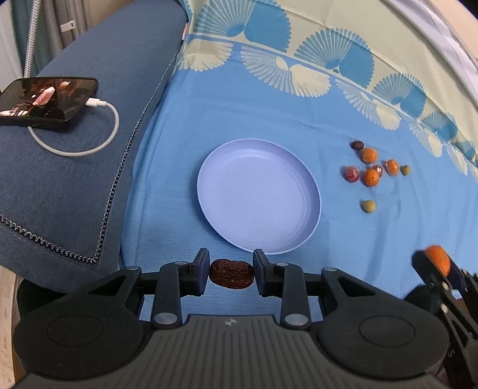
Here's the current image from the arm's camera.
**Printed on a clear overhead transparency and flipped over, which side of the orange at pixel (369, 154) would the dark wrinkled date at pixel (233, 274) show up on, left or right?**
right

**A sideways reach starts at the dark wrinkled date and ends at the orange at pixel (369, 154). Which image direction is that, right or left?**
right

